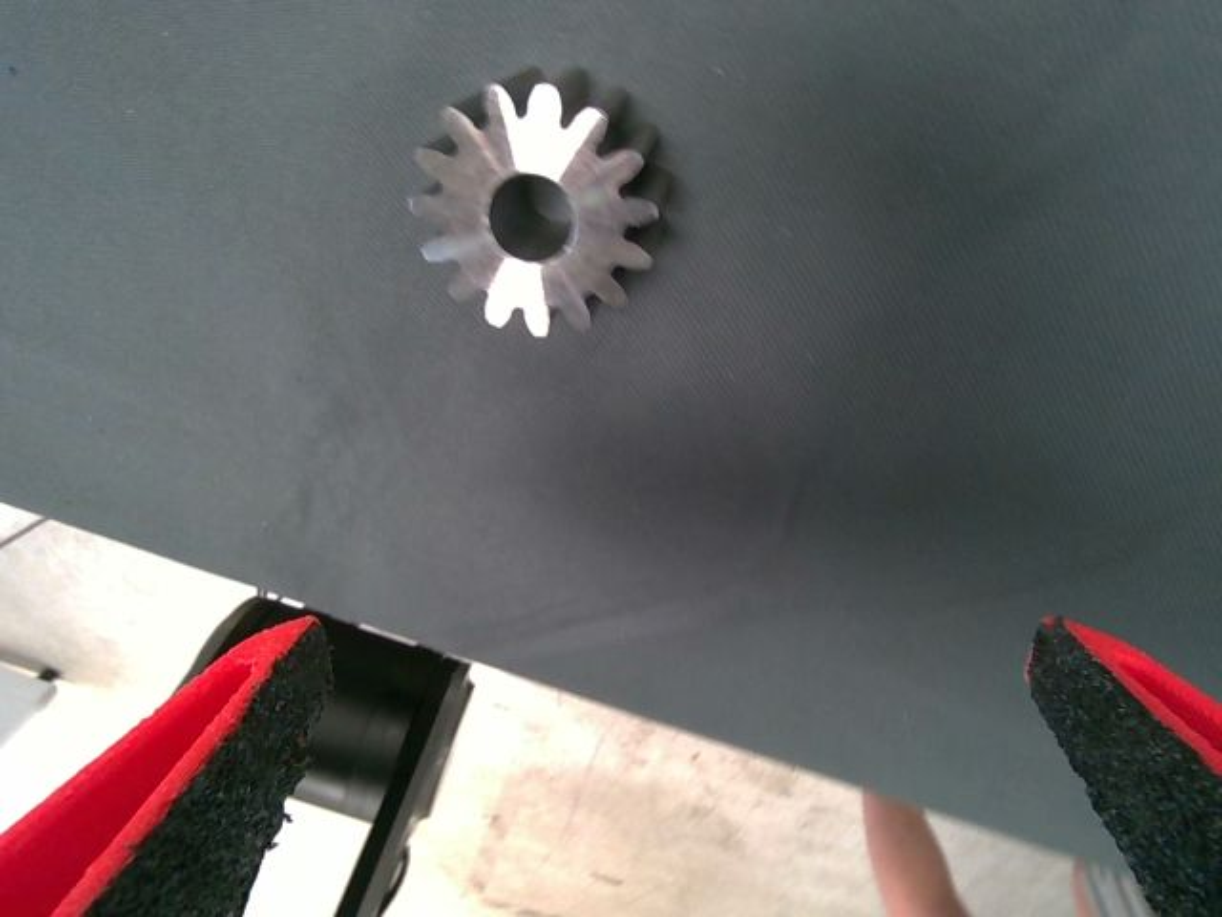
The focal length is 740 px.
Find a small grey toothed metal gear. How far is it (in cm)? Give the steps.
Location: (531, 144)
Edge pixels: (471, 296), (601, 111)
Apparent size = sqrt((601 - 471)^2 + (296 - 111)^2) = 226 px
Physical size: about 3.8 cm
Depth = focal length * physical size / apparent size = 740 * 3.8 / 226 = 12.4 cm
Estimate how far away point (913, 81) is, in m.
0.124
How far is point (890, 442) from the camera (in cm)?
16.2
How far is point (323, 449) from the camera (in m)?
0.184
